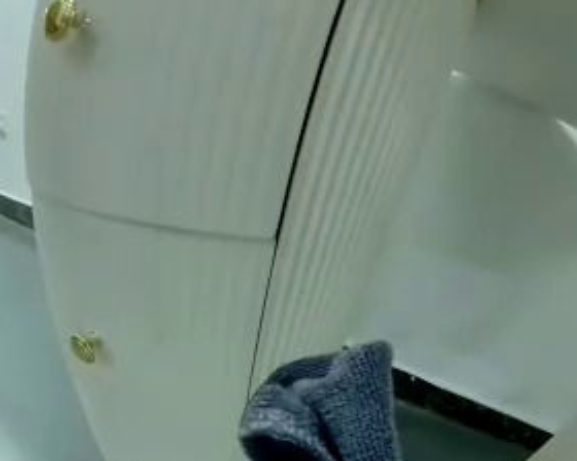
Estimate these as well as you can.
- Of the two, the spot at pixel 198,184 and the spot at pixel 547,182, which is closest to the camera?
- The spot at pixel 198,184.
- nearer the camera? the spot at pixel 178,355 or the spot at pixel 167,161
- The spot at pixel 167,161.
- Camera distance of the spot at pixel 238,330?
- 230 mm.
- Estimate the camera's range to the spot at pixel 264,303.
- 230 mm.
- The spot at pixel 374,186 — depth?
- 240 mm.
